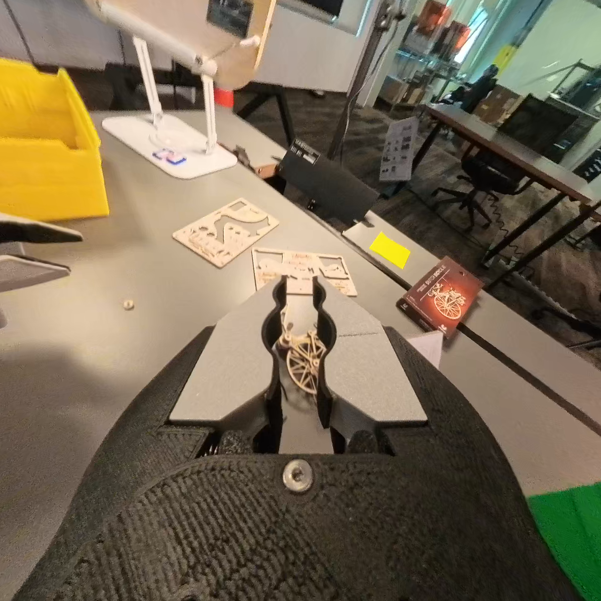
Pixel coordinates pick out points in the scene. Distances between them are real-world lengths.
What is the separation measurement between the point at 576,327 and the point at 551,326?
16.4 centimetres

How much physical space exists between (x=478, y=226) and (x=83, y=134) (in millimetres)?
3167

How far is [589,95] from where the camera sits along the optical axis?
391.4 cm

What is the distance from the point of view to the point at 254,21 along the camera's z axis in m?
0.35

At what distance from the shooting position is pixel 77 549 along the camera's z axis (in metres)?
0.04

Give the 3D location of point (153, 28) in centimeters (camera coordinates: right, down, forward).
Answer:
(-22.8, -42.2, 39.1)

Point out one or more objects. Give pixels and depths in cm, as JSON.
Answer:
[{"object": "yellow note", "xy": [389, 249], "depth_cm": 53.3}, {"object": "dark box", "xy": [439, 299], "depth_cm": 44.3}, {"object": "partly built wooden model", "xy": [304, 357], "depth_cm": 29.8}, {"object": "yellow bin", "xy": [48, 156], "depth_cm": 27.0}, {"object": "wooden sheet", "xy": [302, 263], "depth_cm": 41.9}]

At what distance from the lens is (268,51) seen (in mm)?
3002

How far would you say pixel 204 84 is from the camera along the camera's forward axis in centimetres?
42.8

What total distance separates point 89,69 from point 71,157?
2813 mm

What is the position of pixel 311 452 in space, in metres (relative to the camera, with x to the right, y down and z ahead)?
(0.011, 0.152, 0.253)

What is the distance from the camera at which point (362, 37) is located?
12.932 feet

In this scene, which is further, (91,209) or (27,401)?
(91,209)

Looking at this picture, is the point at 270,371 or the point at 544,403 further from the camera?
the point at 544,403

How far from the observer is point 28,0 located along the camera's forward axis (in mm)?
1614

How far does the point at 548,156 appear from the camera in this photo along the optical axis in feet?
16.22

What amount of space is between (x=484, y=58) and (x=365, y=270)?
678.0 cm

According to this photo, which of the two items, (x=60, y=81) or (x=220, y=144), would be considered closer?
(x=60, y=81)
